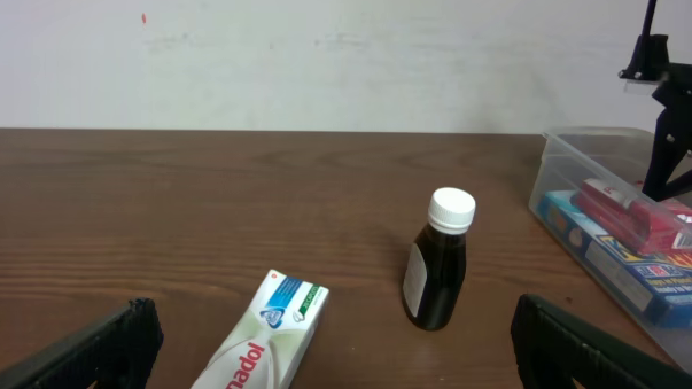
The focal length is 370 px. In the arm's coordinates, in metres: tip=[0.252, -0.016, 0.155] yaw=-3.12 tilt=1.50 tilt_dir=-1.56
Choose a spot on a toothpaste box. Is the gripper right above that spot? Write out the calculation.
Toothpaste box: pixel (254, 362)
Going straight down, the gripper lands: below the image
Offset right in the image: about -0.035 m
Offset up in the image: about 0.078 m
Image right, in the arm's axes = (cos(yaw), sin(yaw)) = (cos(-3.12), sin(-3.12)) = (-1.000, -0.022)
Image up, in the arm's axes = (-sin(yaw), cos(yaw)) = (0.022, -1.000)
Move = offset right * image right + offset up * image up = -0.035 * (-1.000, -0.022) + 0.078 * (0.022, -1.000) = (0.037, -0.077) m
Target = tip + move = (0.252, -0.016) + (0.037, -0.077) = (0.289, -0.093) m
Distance to move = sqrt(0.037^2 + (-0.077)^2) = 0.085 m
Lined up (within 0.02 m)? 0.085 >= 0.02, so no
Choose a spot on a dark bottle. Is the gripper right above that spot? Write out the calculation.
Dark bottle: pixel (435, 270)
Going straight down, the gripper lands: below the image
Offset right in the image: about 0.085 m
Offset up in the image: about 0.132 m
Image right, in the arm's axes = (cos(yaw), sin(yaw)) = (cos(-3.12), sin(-3.12)) = (-1.000, -0.022)
Image up, in the arm's axes = (-sin(yaw), cos(yaw)) = (0.022, -1.000)
Move = offset right * image right + offset up * image up = 0.085 * (-1.000, -0.022) + 0.132 * (0.022, -1.000) = (-0.082, -0.134) m
Target = tip + move = (0.252, -0.016) + (-0.082, -0.134) = (0.170, -0.150) m
Distance to move = sqrt((-0.082)^2 + (-0.134)^2) = 0.157 m
Lined up (within 0.02 m)? 0.157 >= 0.02, so no
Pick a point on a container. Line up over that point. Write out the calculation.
Container: pixel (578, 164)
Going straight down, the gripper lands: below the image
Offset right in the image: about 0.247 m
Offset up in the image: about 0.249 m
Image right, in the arm's axes = (cos(yaw), sin(yaw)) = (cos(-3.12), sin(-3.12)) = (-1.000, -0.022)
Image up, in the arm's axes = (-sin(yaw), cos(yaw)) = (0.022, -1.000)
Move = offset right * image right + offset up * image up = 0.247 * (-1.000, -0.022) + 0.249 * (0.022, -1.000) = (-0.242, -0.254) m
Target = tip + move = (0.252, -0.016) + (-0.242, -0.254) = (0.010, -0.270) m
Distance to move = sqrt((-0.242)^2 + (-0.254)^2) = 0.351 m
Lined up before the move (within 0.02 m)? 0.351 >= 0.02, so no
